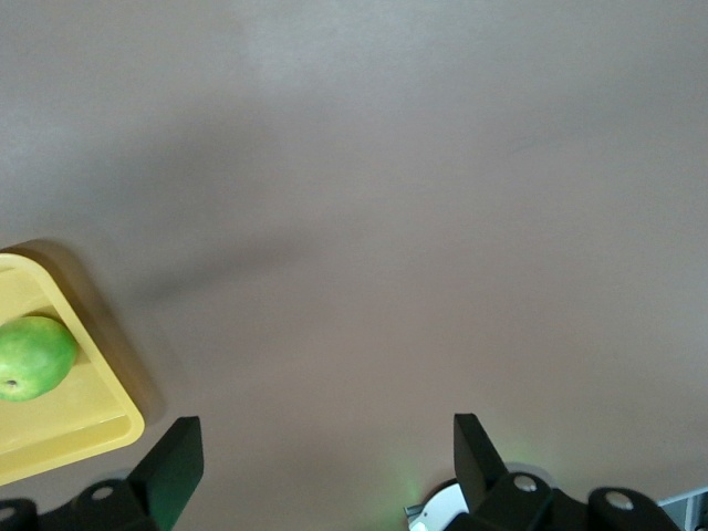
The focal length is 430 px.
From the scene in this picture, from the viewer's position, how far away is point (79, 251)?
440mm

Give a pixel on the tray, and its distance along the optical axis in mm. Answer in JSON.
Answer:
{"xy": [106, 426], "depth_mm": 524}

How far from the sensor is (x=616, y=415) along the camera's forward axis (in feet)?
2.214

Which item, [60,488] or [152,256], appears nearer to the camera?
[152,256]

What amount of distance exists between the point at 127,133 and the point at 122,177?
0.044 metres

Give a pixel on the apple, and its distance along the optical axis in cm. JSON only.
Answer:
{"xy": [35, 356], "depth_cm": 41.5}

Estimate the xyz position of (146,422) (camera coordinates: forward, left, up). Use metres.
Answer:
(0.542, 0.268, -0.198)

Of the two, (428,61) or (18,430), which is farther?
(18,430)

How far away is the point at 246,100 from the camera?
40.6cm

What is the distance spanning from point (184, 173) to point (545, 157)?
0.388 metres

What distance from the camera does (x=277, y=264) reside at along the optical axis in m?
0.480

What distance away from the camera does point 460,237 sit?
50.1cm

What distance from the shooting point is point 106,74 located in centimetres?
38.0

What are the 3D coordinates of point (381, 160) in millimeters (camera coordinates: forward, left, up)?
(450, -26, 112)

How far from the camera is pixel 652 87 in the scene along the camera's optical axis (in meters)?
0.461

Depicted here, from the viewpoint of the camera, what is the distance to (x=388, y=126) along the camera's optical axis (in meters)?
0.436

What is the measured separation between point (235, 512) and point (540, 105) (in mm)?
681

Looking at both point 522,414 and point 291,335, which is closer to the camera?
point 291,335

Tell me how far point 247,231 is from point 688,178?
20.79 inches
